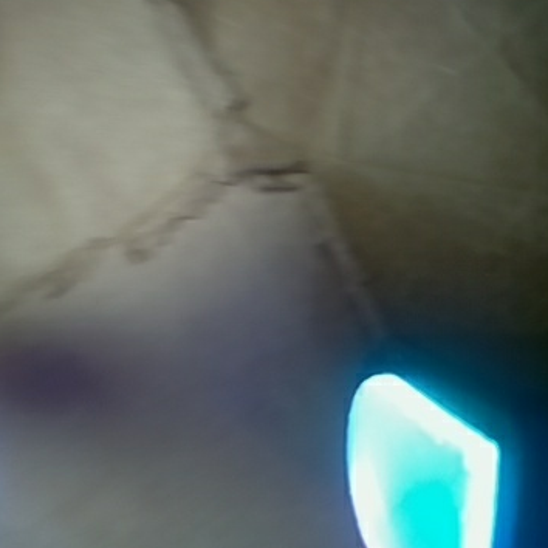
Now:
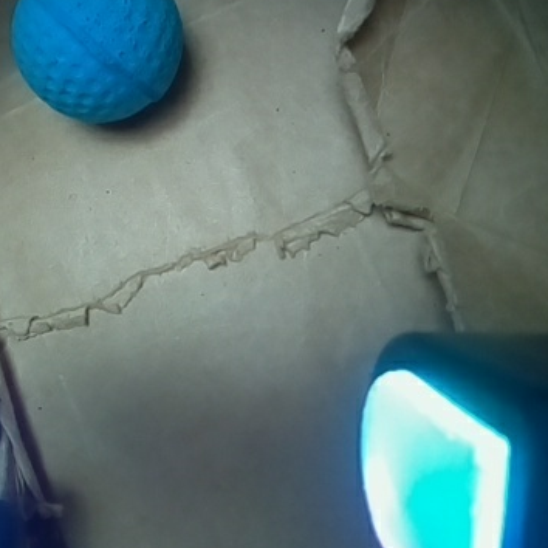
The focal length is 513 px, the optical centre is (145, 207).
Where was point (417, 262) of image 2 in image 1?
[303, 230]
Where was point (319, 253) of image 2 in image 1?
[183, 244]
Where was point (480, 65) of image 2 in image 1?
out of view
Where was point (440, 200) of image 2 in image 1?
[317, 143]
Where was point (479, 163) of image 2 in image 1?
[355, 85]
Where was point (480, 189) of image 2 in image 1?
[363, 119]
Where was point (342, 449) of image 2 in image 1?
[263, 475]
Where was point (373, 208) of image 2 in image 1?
[236, 175]
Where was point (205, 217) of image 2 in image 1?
[33, 232]
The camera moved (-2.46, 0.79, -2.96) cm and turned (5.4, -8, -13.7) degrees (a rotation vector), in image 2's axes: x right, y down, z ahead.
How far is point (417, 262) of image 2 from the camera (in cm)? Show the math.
In image 1: (303, 230)
Lens distortion: small
With the camera's turn undone = (303, 230) rotated by (-5.4, 8, 13.7) degrees = (371, 329)
Shift in y = 329 - 262 = 67 px
Pixels from centre = 329 - 207 = 122 px
Depth = (focal length × move down - pixels from centre × move ahead) / shift = (513 × 0.79 - 122 × (-2.96)) / 67 = (405.27 - (-361.12)) / 67 = 766.39 / 67 = 11.4 cm
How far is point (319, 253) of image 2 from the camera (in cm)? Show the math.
In image 1: (183, 244)
Lens distortion: small
With the camera's turn undone = (183, 244) rotated by (-5.4, 8, 13.7) degrees = (240, 311)
Shift in x = 240 - 319 = -79 px
Pixels from centre = 240 - 145 = 95 px
Depth = (focal length × move right - pixels from centre × move ahead) / shift = (513 × (-2.46) - 95 × (-2.96)) / (-79) = (-1261.98 - (-281.2)) / (-79) = -980.78 / (-79) = 12.4 cm
